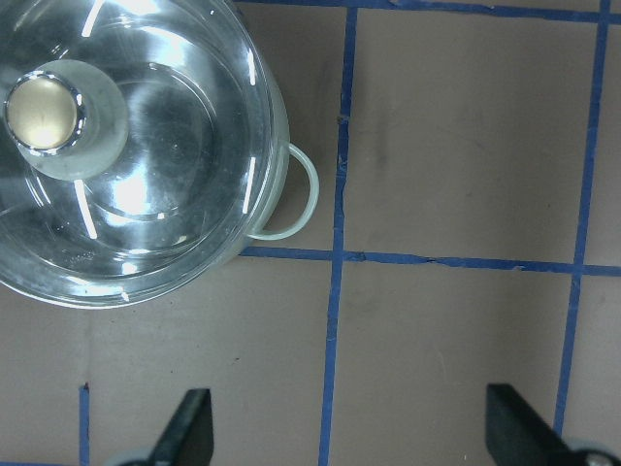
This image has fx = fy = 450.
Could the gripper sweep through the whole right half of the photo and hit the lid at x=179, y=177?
No
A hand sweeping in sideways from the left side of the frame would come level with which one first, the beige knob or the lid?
The beige knob
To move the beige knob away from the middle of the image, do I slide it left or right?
Left
